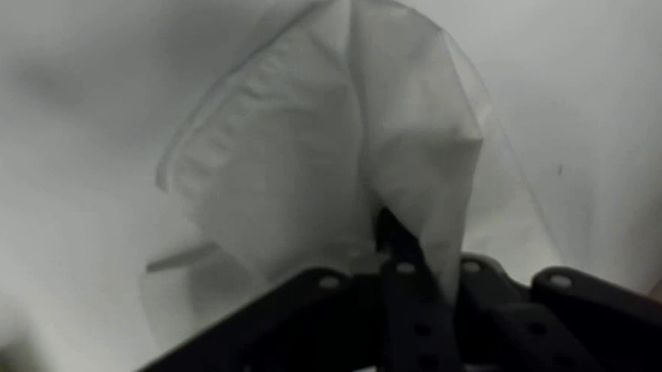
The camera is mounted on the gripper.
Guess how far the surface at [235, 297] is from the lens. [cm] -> 16.1
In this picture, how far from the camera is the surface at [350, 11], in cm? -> 16.2
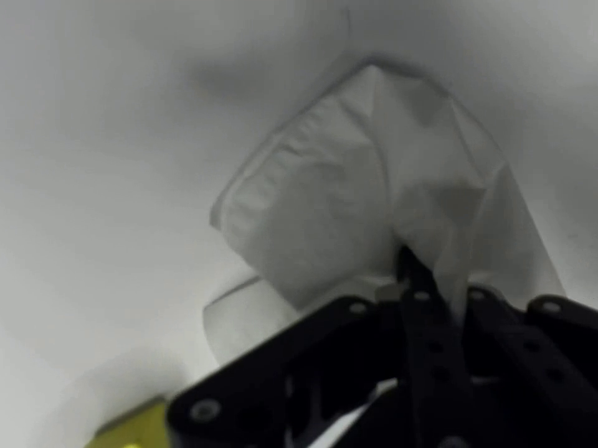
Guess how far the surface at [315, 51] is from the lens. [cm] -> 16.6
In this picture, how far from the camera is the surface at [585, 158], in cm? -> 16.9
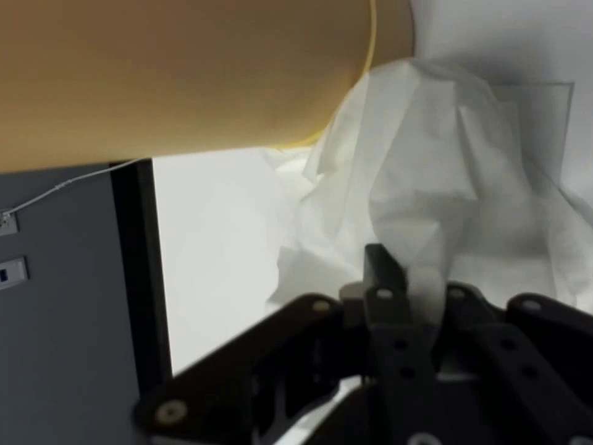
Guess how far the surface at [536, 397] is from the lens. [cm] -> 7.9
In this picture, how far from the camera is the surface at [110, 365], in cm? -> 140.7
